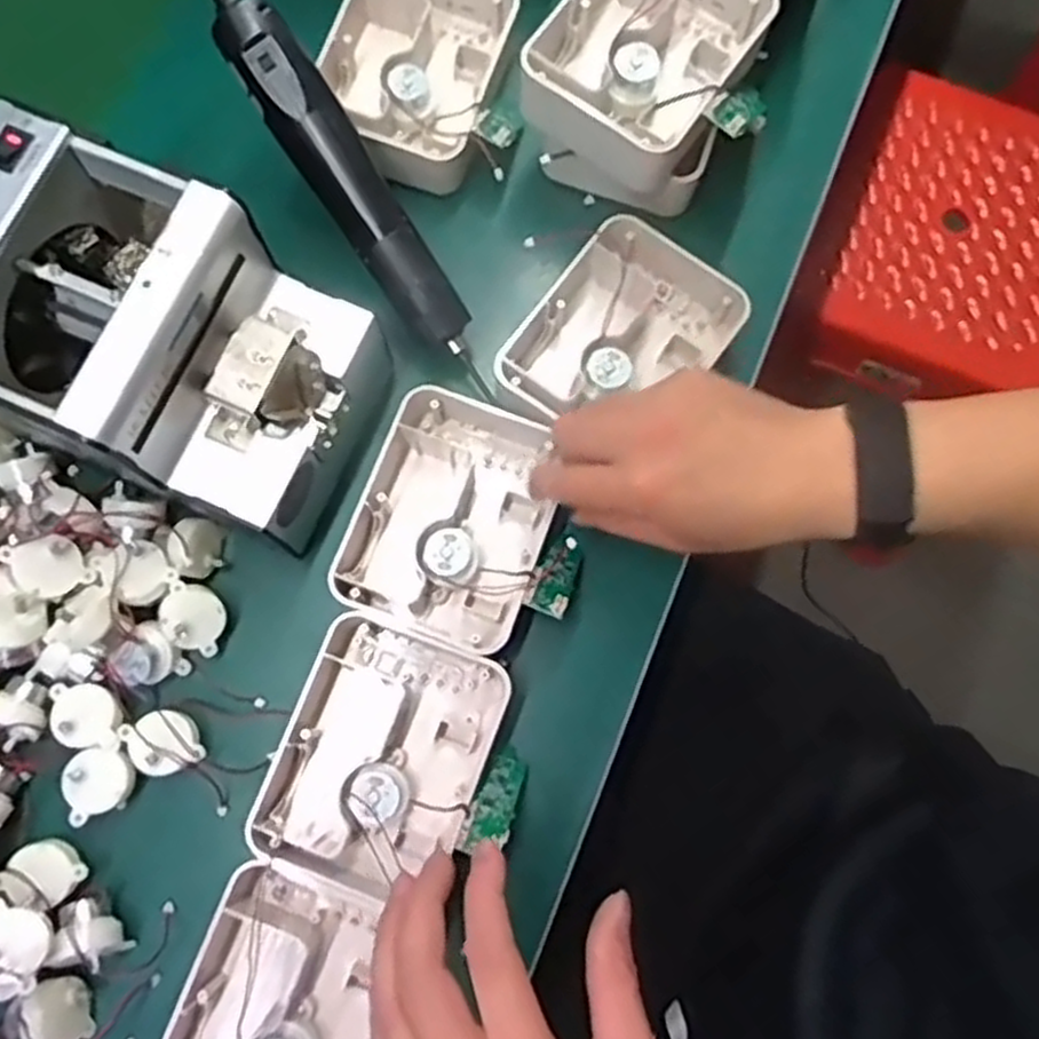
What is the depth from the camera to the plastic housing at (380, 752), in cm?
44.6
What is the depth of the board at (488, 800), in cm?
44.0
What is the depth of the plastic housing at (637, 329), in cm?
49.7
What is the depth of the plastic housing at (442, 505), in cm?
47.7
